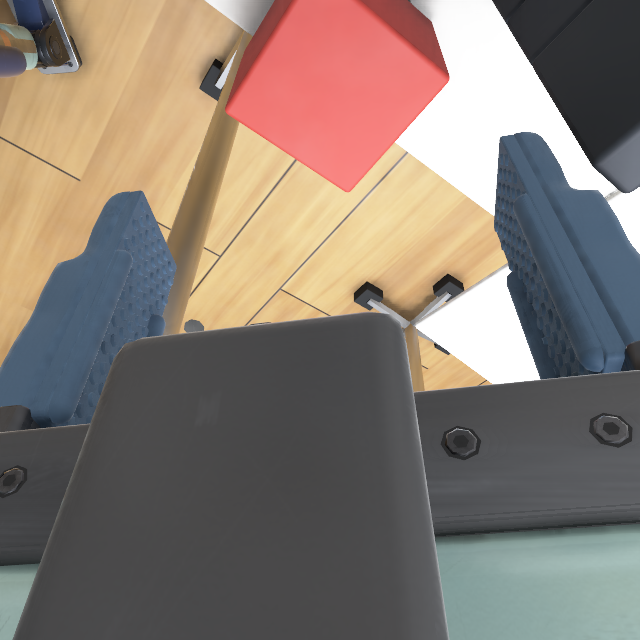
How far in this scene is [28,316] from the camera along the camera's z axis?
1395 millimetres

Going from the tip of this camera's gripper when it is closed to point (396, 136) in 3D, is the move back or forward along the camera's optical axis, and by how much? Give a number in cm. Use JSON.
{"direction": "forward", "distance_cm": 5.6}

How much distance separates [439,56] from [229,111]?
0.080 meters

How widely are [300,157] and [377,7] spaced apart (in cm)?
5.9

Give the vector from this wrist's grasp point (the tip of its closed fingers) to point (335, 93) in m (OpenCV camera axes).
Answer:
(0.005, -0.050, 0.045)

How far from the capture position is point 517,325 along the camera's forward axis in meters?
0.361

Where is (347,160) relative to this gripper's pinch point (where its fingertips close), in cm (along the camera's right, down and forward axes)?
(1.0, -3.2, 6.4)

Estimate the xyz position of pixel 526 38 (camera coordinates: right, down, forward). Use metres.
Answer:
(0.062, -0.085, 0.166)

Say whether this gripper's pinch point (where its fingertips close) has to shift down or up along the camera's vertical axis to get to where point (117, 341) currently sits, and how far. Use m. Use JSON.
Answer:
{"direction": "down", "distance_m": 0.037}

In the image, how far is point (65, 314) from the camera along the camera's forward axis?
0.116 metres

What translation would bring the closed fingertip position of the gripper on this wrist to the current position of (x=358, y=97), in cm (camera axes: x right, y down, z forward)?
(1.3, -4.9, 4.5)

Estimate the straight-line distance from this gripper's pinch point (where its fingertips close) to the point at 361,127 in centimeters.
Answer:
6.9

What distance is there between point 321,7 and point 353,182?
66 millimetres

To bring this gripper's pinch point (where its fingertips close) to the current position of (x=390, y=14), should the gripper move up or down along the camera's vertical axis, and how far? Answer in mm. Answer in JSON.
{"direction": "up", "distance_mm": 76}

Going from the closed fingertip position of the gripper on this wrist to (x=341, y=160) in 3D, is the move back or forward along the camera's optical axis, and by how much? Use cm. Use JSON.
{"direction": "forward", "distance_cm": 6.4}

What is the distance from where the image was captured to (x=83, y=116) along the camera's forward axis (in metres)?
1.009

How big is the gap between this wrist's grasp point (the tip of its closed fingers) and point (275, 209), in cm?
101.0

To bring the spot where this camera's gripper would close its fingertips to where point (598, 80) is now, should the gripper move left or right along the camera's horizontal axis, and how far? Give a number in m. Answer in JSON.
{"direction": "right", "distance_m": 0.065}

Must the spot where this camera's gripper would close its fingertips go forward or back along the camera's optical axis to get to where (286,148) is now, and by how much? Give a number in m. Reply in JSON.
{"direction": "forward", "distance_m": 0.061}

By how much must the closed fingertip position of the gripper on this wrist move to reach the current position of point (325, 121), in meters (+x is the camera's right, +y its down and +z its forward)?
(0.001, -0.043, 0.052)
